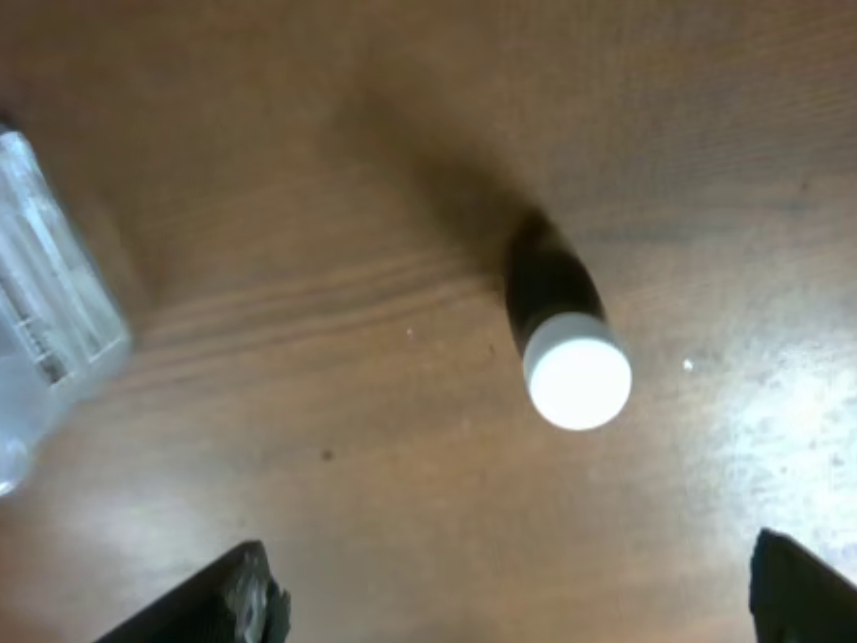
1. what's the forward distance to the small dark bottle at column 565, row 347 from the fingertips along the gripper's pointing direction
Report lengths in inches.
3.4
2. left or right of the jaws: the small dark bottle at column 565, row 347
right
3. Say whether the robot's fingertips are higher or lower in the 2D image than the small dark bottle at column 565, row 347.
lower
